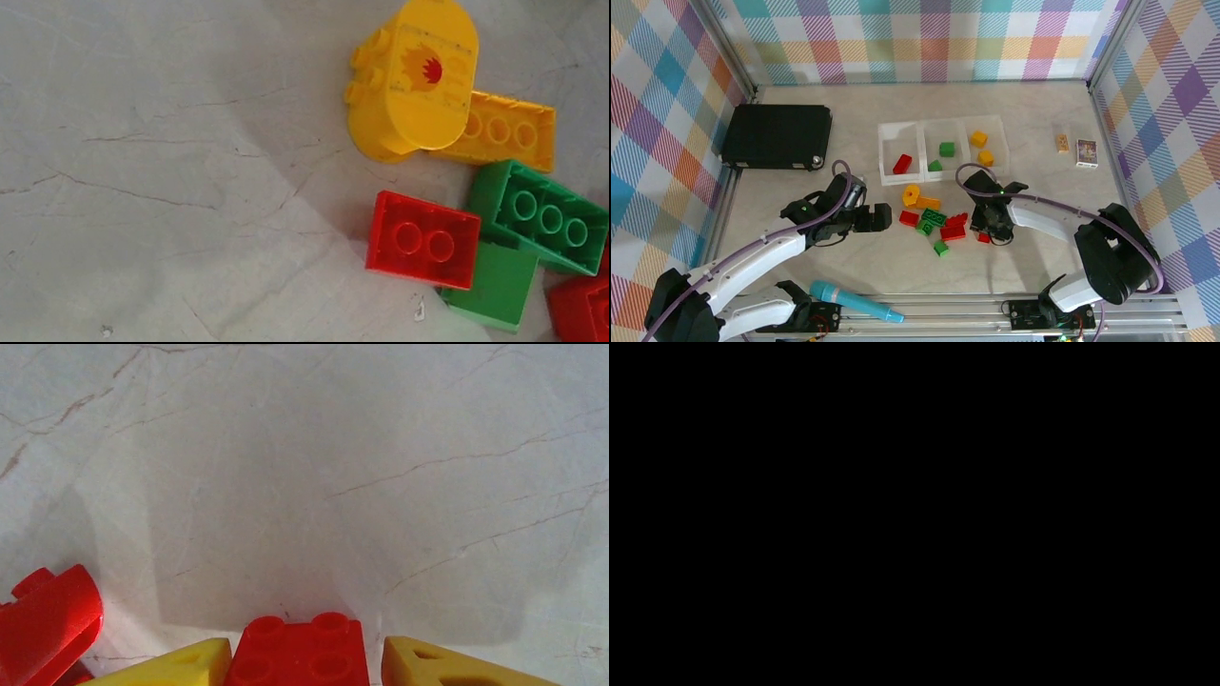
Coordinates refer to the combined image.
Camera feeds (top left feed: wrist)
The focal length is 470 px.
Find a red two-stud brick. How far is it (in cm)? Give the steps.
Pixel: (423, 239)
Endpoints: (415, 278), (432, 202)
Size in pixels = sqrt((432 - 415)^2 + (278 - 202)^2) = 78 px
Real size ≈ 3.2 cm
Distance from the camera = focal length * real size / size in pixels = 470 * 3.2 / 78 = 19.3 cm
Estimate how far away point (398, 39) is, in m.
0.18
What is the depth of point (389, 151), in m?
0.20
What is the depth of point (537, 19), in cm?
23.9
